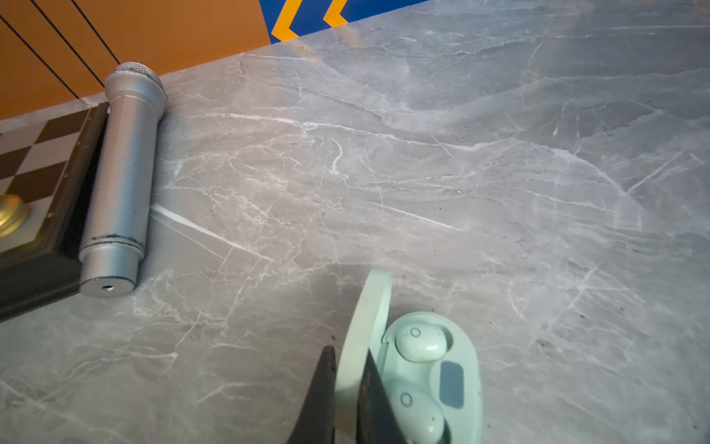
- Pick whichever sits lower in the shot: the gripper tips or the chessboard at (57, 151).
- the gripper tips
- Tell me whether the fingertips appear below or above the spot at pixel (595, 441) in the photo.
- above
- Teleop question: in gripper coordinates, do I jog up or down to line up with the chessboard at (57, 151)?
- up
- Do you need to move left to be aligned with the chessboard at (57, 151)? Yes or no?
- yes
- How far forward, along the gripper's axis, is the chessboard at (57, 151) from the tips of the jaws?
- 0.13 m
